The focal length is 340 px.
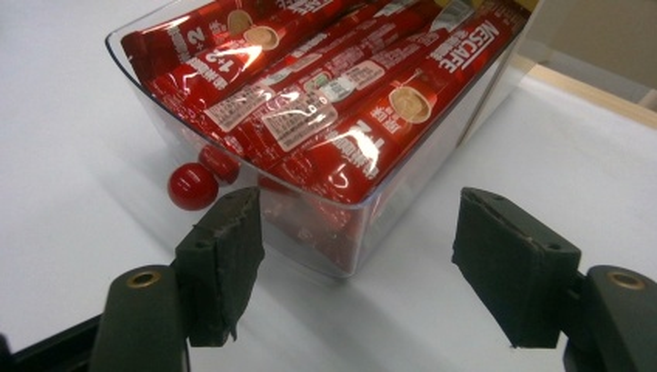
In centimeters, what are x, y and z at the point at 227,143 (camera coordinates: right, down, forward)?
(-3.4, -1.4, 11.3)

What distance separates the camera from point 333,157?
0.354 ft

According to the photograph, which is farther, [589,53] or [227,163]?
[589,53]

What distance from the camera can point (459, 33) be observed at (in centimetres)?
14.2

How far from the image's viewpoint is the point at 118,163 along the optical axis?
0.548 ft

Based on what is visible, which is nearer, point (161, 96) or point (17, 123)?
point (161, 96)

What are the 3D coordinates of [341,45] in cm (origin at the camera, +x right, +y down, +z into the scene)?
(0.6, -6.2, 15.0)

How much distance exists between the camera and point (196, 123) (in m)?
0.119

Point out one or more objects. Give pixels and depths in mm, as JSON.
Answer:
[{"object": "red ball knob", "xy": [192, 186], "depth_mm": 118}]

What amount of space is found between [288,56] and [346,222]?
0.289 feet

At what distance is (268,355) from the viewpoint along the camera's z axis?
0.118m

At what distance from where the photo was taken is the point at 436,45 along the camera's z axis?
14.3cm

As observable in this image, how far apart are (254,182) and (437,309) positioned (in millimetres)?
91

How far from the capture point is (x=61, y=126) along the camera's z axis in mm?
179

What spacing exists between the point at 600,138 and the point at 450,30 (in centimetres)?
17.8

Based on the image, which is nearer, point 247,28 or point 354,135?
point 354,135

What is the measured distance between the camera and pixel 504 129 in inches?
9.25

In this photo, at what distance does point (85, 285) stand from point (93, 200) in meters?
0.042
